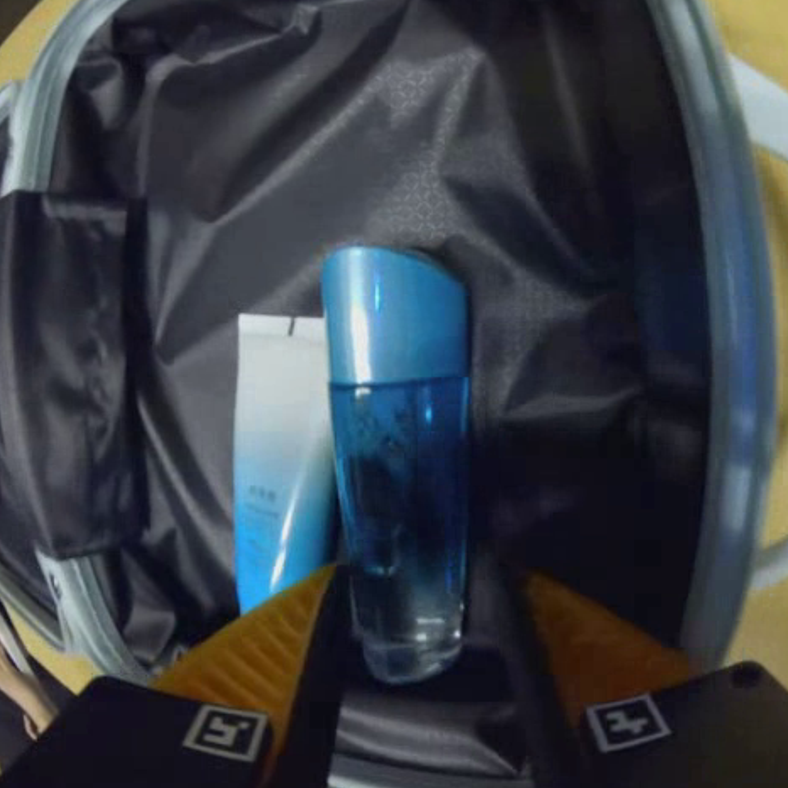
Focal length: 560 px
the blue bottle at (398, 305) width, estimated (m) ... 0.033
